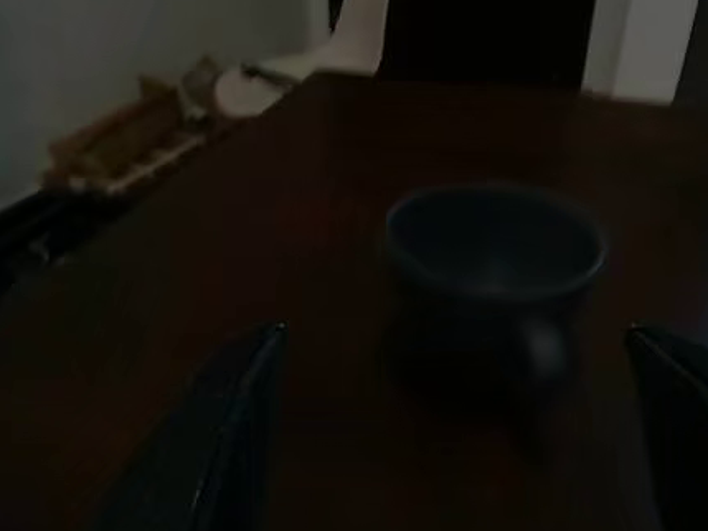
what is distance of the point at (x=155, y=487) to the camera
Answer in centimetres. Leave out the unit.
7.1
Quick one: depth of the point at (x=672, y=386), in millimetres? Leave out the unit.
90
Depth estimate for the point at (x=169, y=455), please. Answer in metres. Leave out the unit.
0.075
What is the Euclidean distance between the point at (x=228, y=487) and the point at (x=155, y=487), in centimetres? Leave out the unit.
0.8
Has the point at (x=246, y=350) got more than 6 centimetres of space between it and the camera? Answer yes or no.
Yes.
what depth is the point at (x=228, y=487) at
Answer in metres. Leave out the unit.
0.074
